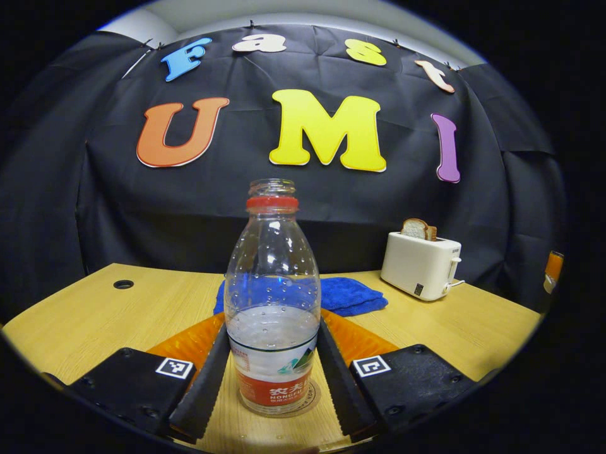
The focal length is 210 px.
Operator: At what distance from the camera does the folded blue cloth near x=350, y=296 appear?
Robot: It's 35.5 centimeters away.
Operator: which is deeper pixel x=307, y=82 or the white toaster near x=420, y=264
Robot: The farther one is pixel x=307, y=82.
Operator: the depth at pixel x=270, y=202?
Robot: Depth: 9.5 centimeters.
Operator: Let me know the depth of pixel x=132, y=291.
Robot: Looks like 28.9 centimeters.
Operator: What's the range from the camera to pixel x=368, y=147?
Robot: 50.8 centimeters.
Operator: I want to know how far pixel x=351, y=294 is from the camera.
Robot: Pixel x=351, y=294 sits about 36.1 centimeters away.
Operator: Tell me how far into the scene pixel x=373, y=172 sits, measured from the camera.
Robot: The depth is 51.6 centimeters.
